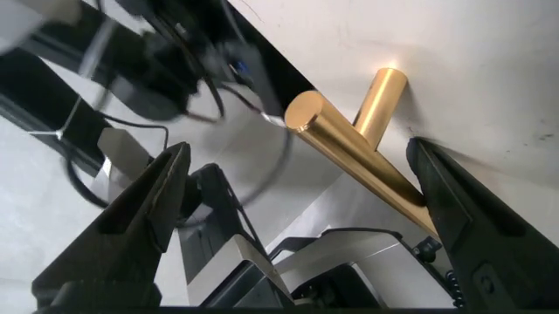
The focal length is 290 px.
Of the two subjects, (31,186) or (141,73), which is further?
(31,186)

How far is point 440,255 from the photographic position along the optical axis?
26.15 inches

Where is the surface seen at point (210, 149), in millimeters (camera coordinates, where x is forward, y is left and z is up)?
(748, 178, 18)

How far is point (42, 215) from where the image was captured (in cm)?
67.3

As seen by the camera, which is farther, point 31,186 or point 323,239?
point 323,239

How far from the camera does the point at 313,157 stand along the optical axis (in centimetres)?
86.4

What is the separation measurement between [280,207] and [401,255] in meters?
0.39

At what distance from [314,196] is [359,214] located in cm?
16.6

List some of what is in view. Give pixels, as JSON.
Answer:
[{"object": "handle", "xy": [349, 148]}]

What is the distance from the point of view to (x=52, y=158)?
0.60 meters

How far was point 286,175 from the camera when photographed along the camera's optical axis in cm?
87.4

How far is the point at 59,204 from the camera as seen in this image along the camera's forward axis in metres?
0.67

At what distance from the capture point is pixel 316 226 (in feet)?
3.20

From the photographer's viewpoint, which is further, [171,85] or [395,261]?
[395,261]

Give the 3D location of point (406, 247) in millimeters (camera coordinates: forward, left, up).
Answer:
(731, -325, -232)

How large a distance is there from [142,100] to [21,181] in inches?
21.05

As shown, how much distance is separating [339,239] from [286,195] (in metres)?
0.21

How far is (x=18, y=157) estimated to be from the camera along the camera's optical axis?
0.58 m
